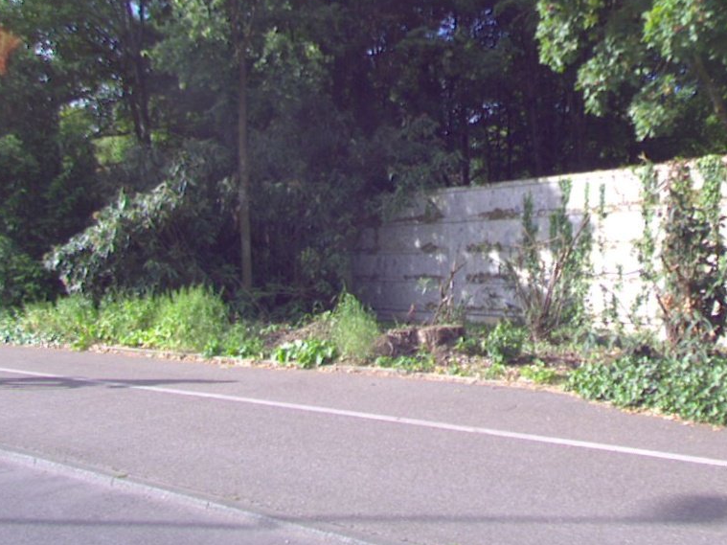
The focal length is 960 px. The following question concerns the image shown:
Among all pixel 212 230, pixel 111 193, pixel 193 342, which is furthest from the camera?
pixel 212 230

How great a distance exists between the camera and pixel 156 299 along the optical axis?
14.5 metres

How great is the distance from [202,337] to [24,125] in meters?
8.10

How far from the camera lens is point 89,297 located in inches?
598

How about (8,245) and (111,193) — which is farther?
(8,245)

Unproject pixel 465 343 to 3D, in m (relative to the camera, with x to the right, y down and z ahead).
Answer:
(1.04, 0.70, 9.68)

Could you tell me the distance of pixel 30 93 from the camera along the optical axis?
18055mm

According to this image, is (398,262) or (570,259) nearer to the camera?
(570,259)

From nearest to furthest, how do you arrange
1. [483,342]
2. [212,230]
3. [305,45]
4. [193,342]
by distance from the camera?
[483,342] < [193,342] < [305,45] < [212,230]

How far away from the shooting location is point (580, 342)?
8987mm

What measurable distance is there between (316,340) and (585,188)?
262 inches

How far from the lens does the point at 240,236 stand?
2167 cm

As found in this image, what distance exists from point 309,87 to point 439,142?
4940mm

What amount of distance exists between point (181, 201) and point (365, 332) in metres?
7.82

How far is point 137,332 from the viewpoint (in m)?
12.5

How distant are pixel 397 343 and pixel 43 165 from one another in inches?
408

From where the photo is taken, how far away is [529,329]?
10556mm

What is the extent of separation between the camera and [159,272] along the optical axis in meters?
14.2

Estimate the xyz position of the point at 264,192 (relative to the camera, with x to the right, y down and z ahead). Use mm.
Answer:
(-1900, -1551, 18889)

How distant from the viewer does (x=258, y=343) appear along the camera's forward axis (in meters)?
10.6

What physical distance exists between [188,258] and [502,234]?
5.34 m

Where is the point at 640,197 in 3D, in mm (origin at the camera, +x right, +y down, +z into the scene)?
(4257, -1112, 14375)

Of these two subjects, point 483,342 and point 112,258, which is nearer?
point 483,342
